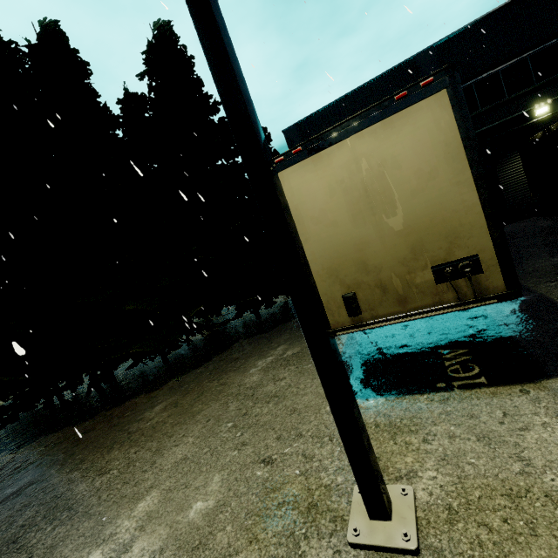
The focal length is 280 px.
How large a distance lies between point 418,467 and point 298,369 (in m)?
3.38

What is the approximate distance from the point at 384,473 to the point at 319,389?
2.08 meters

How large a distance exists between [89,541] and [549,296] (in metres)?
7.99

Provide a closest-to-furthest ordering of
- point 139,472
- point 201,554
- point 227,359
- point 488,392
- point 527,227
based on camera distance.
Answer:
1. point 201,554
2. point 488,392
3. point 139,472
4. point 227,359
5. point 527,227

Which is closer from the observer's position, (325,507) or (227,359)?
(325,507)

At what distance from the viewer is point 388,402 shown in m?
3.81

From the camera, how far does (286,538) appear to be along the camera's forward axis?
246 centimetres

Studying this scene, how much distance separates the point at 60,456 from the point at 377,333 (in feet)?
23.8

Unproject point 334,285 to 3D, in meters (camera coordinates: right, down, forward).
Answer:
(0.74, 0.09, 3.75)

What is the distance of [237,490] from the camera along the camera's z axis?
3.21 meters

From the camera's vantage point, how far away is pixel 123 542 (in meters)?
3.04

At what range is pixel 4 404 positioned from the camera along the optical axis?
48.5 feet

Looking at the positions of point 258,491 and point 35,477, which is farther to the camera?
point 35,477

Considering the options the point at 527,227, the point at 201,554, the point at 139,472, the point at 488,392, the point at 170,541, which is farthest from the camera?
the point at 527,227

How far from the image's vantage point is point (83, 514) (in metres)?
3.73

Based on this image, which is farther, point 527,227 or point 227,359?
point 527,227

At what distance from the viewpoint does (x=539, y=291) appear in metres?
5.55

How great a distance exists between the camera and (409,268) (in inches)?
132

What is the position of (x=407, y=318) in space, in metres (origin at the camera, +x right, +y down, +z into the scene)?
(1.60, 0.49, 3.46)

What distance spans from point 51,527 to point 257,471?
9.66ft

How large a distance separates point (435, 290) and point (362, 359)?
2482 millimetres

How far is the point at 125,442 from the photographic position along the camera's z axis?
17.7 feet

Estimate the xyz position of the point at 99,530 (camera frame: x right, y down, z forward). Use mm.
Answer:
(-2147, 3015, 3344)
